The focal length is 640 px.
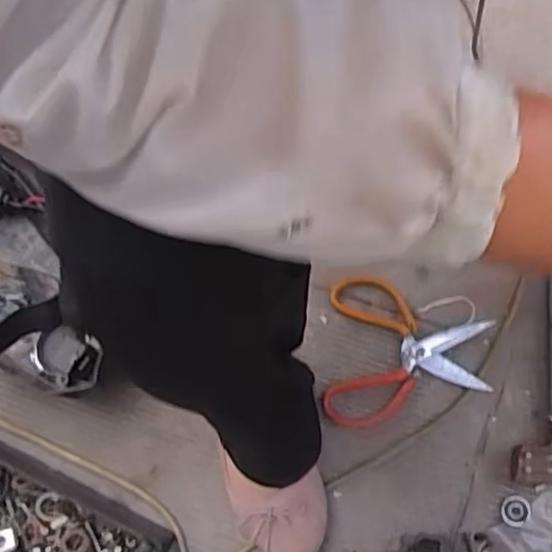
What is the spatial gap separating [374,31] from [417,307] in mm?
562

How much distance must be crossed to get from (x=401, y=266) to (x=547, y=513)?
0.32 meters

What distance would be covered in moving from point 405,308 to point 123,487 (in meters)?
0.38

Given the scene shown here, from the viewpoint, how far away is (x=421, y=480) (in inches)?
26.35

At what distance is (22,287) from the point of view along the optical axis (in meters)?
0.80

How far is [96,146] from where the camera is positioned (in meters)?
0.22

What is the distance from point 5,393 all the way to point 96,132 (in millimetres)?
660

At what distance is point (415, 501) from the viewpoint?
2.174ft

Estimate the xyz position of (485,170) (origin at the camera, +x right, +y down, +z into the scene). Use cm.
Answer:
(6.8, -3.3, 20.6)

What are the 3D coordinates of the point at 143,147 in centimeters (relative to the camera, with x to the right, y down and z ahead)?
(-4.1, -3.9, 21.5)

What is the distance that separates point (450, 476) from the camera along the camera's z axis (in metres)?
0.66

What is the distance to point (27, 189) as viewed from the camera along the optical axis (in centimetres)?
83.4

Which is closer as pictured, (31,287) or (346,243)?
(346,243)

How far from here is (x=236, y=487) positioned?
666mm

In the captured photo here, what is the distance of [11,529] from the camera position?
0.71 metres

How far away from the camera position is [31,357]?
2.535 ft

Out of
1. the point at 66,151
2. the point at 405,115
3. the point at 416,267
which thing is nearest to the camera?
the point at 405,115

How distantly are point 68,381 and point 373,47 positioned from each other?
584 millimetres

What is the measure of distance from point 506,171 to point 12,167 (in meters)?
0.75

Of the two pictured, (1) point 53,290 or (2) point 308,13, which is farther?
(1) point 53,290

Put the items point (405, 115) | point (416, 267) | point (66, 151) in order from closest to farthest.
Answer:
point (405, 115), point (66, 151), point (416, 267)

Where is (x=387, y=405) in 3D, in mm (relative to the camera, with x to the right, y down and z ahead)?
(126, 148, 699)
